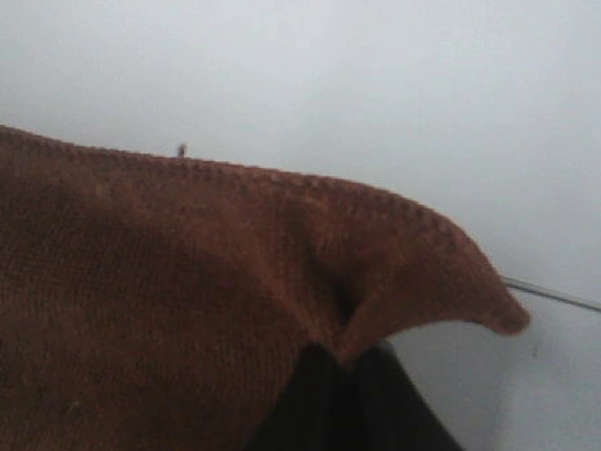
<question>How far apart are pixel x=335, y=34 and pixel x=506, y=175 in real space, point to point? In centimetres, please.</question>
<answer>Around 8.3 cm.</answer>
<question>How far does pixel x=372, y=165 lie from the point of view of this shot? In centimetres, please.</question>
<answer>Close to 23.2 cm.</answer>
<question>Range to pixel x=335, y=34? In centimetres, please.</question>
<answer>Roughly 25.3 cm from the viewpoint.</answer>
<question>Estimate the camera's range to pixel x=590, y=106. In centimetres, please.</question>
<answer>It's about 22.9 cm away.</answer>
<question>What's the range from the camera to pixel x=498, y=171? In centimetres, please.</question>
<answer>The depth is 22.6 cm.</answer>
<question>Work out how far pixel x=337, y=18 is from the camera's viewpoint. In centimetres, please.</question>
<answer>The depth is 25.5 cm.</answer>
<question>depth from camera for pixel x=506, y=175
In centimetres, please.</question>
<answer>Somewhere near 22.6 cm.</answer>
